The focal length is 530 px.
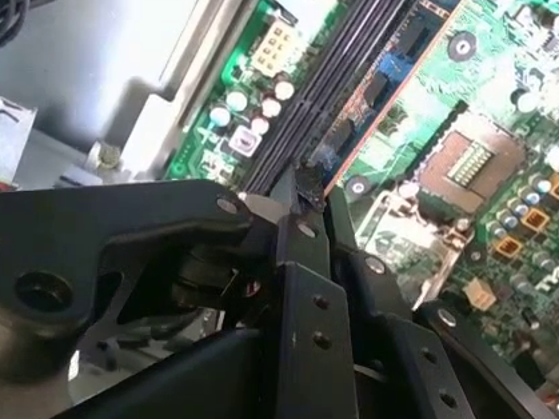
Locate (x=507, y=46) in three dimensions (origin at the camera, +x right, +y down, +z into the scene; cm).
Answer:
(9.5, -6.8, 22.0)

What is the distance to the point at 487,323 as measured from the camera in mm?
290

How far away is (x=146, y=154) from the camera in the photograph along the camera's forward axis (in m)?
0.246

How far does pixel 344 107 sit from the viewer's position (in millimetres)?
226

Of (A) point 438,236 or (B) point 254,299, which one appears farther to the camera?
(A) point 438,236

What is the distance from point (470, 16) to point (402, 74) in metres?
0.035

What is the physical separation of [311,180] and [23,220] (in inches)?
3.52

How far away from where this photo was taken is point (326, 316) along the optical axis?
0.090m

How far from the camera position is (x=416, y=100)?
0.757 ft

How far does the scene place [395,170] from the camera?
0.246m

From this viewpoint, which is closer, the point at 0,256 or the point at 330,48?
the point at 0,256

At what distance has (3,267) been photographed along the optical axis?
7.0cm

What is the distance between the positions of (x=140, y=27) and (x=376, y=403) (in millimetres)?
197

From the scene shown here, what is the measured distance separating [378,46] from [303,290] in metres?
0.148

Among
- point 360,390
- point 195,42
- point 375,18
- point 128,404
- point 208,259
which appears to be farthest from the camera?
point 195,42

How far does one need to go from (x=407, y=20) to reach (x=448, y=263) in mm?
118

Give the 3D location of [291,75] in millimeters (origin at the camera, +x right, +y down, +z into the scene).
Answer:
(5, -54, 217)

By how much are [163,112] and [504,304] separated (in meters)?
0.204

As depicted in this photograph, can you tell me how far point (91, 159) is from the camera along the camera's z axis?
9.14 inches

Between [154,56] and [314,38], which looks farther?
[154,56]

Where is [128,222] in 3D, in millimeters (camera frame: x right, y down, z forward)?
(-26, 2, 91)

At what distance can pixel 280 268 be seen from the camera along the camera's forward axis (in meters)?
0.102

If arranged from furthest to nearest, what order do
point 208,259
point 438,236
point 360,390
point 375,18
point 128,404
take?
1. point 438,236
2. point 375,18
3. point 208,259
4. point 360,390
5. point 128,404
